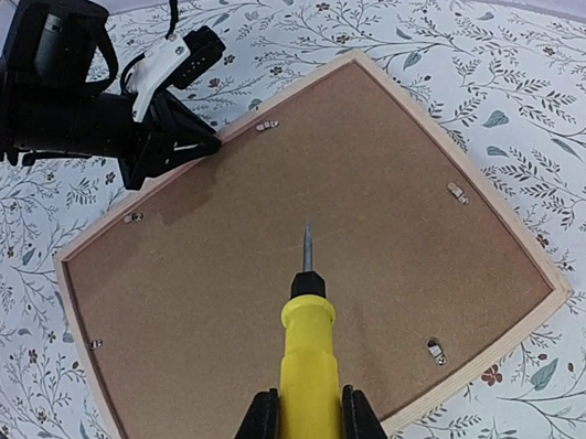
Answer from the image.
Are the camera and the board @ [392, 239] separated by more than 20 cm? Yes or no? yes
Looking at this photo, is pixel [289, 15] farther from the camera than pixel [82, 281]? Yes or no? yes
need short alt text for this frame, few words Yellow-handled tool over a framed panel
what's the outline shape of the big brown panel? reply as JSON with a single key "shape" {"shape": "rectangle"}
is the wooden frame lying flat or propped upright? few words lying flat
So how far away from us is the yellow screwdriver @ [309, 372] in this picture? 9.8 cm
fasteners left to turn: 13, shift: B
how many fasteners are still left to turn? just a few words 13 fasteners
